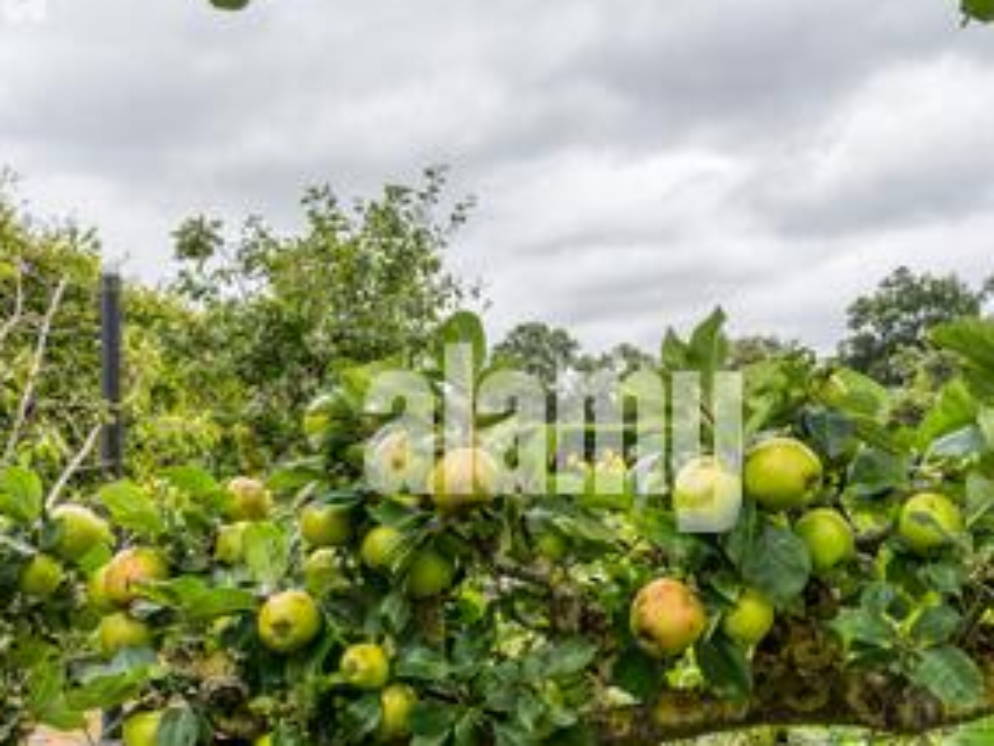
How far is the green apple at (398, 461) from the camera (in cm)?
107.0
